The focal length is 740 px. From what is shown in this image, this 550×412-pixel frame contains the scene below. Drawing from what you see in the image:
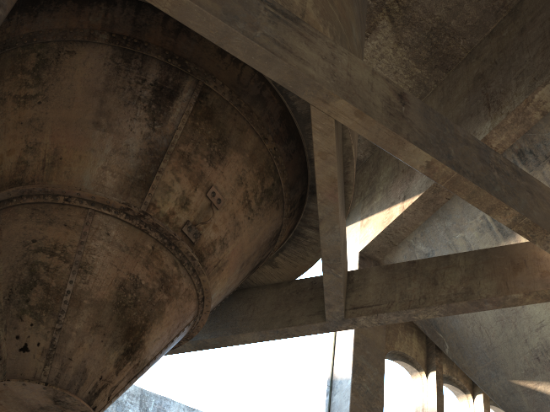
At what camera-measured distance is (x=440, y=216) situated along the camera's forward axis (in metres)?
10.9

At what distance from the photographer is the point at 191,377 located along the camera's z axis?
86.0ft

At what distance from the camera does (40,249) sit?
207 inches

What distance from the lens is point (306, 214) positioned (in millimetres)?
7223

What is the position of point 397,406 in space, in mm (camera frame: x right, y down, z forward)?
(4931, 8051, 28920)

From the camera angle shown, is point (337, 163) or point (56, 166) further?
point (337, 163)

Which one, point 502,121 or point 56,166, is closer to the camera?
point 56,166

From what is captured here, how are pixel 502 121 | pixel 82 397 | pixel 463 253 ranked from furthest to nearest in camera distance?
pixel 502 121
pixel 463 253
pixel 82 397

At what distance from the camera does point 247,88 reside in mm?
6143

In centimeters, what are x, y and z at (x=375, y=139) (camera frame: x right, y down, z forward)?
(77, -50, 573)

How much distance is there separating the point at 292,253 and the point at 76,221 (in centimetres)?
279

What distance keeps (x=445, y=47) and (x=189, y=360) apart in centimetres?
1751

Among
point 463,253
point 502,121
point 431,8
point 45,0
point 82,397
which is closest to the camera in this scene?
point 82,397

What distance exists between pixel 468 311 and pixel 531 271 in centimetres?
70

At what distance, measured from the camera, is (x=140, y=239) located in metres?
5.43

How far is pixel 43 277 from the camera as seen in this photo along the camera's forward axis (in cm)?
518

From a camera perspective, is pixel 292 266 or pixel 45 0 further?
pixel 292 266

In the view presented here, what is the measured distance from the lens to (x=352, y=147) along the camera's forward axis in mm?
6626

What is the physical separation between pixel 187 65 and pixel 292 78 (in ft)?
2.96

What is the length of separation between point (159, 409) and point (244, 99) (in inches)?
1828

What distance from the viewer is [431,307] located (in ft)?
22.8

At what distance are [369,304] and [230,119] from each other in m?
2.41

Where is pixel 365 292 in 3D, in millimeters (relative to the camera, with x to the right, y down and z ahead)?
(909, 866, 7382)
